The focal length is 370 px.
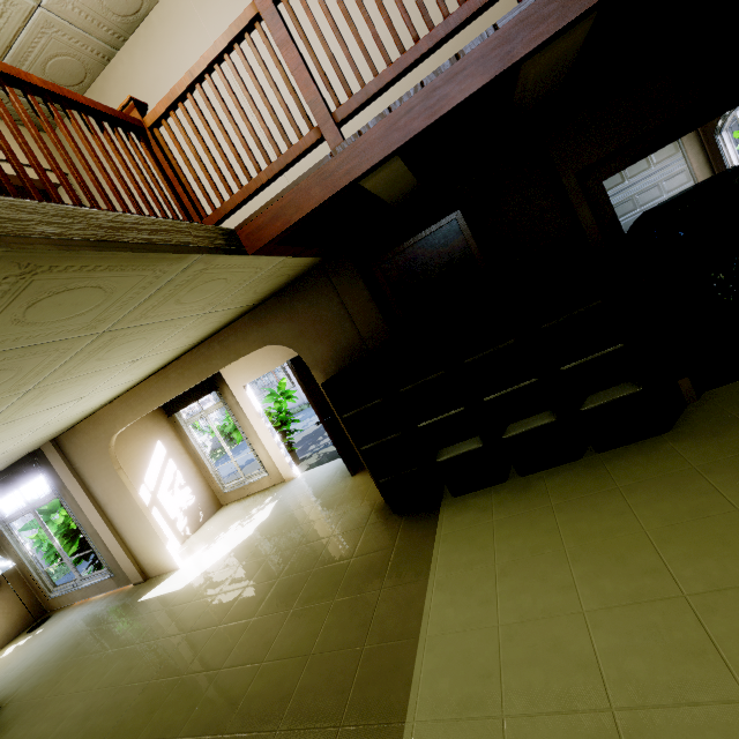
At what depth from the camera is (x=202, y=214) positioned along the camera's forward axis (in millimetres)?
2580

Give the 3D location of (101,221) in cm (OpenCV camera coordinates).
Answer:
(-116, -64, 160)

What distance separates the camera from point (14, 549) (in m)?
7.20

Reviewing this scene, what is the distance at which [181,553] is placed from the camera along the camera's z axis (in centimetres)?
662

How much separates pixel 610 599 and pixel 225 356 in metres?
4.29

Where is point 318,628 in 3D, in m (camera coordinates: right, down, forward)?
(-0.43, 2.15, 3.06)

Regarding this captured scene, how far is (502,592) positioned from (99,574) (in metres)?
7.43

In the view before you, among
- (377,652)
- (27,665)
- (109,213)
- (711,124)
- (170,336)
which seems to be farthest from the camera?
(711,124)

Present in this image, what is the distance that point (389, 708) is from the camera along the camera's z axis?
2146 millimetres

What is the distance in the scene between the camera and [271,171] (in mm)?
2346

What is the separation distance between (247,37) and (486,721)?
396cm

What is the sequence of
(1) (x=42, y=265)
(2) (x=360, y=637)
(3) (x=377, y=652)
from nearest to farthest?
(1) (x=42, y=265) < (3) (x=377, y=652) < (2) (x=360, y=637)

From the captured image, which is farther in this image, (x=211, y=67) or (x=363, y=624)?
(x=363, y=624)

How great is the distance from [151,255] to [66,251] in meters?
0.42

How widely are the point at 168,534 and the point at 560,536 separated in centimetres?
700

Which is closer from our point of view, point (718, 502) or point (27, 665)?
point (718, 502)

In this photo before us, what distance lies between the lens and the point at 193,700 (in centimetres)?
303

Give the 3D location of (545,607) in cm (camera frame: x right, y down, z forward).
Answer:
(106, 144, 223)

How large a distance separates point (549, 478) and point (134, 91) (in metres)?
5.83

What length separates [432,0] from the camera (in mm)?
3078

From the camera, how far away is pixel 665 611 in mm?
1893

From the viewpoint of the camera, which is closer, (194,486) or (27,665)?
(27,665)

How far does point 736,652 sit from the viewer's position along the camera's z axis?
1606mm
